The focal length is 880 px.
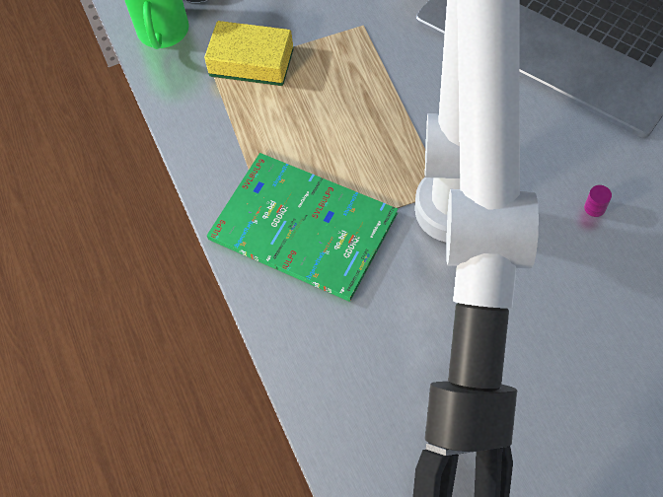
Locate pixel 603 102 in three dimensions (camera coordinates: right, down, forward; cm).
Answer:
(35.3, -19.0, 114.0)

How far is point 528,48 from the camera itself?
3.894 feet

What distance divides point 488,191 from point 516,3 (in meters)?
0.16

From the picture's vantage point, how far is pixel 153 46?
1.18 m

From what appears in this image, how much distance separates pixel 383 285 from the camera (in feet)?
3.44

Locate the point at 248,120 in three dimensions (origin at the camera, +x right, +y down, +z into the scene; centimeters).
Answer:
(-11.0, -16.9, 116.6)

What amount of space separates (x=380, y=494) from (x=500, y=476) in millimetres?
157

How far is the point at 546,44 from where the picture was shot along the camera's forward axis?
1189mm

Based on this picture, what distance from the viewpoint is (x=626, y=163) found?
1109 millimetres

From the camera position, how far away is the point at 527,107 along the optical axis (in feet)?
3.79

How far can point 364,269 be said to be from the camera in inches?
41.06

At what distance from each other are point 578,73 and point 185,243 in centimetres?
116.0

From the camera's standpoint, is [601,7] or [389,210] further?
[601,7]

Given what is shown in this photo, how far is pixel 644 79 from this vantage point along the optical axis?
1.15m

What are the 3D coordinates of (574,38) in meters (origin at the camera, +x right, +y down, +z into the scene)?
(0.330, -0.284, 1.191)

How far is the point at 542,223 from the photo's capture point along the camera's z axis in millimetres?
1075

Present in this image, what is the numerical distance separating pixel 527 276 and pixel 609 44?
1.201 feet

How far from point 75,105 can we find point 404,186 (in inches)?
56.49

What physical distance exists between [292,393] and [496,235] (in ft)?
1.10
